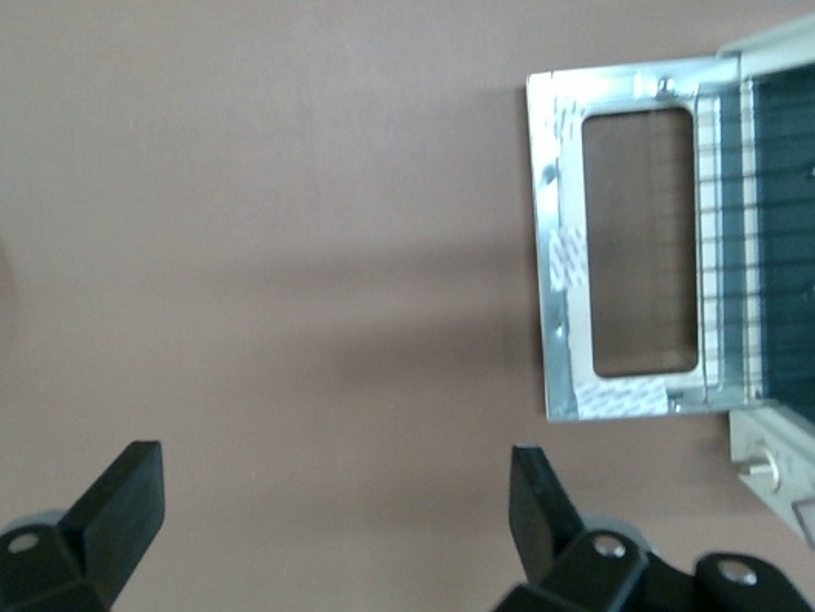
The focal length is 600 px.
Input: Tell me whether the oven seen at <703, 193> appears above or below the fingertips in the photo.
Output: above
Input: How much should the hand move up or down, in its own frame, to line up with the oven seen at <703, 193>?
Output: up 5.0 cm
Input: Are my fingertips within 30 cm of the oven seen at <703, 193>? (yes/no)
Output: no
